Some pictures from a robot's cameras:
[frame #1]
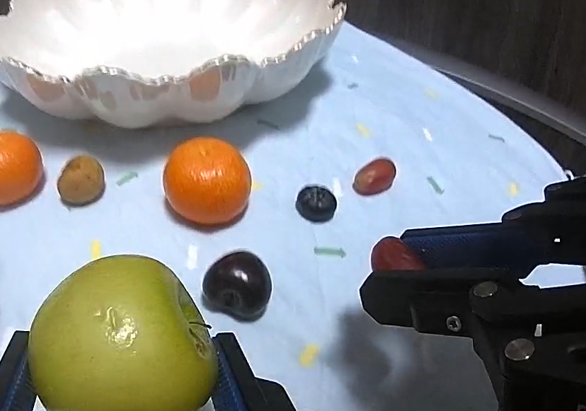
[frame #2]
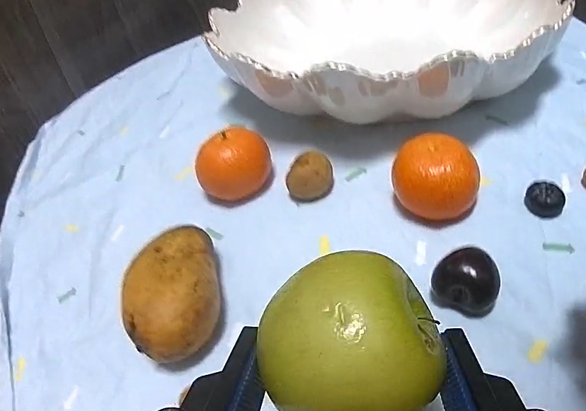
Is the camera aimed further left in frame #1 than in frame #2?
no
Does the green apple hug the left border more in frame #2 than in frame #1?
no
